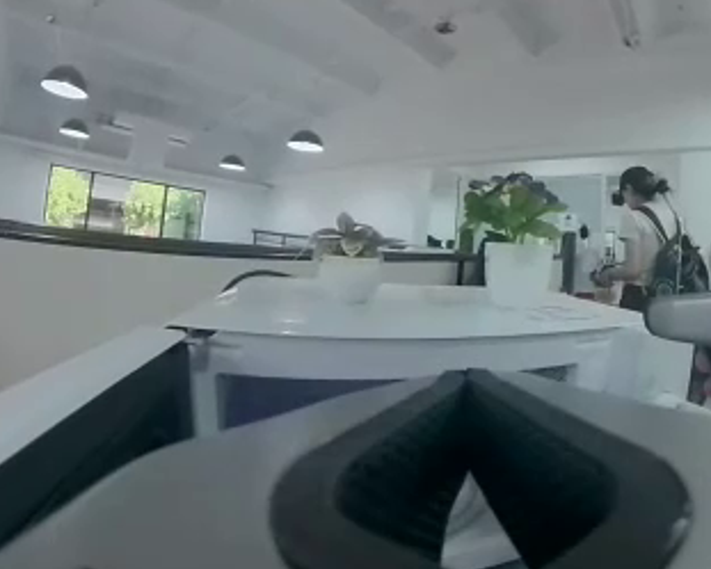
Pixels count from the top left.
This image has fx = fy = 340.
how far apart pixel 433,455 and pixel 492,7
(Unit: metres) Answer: About 3.659 metres, straight-line.
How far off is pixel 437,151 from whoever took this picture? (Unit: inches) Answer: Maybe 164.1 inches.
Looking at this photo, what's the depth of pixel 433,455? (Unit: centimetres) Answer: 9.1 centimetres.
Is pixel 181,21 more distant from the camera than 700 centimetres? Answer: No.
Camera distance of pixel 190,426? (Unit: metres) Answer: That's 0.222 metres.
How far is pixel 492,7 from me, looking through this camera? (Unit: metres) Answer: 2.373 metres or so.
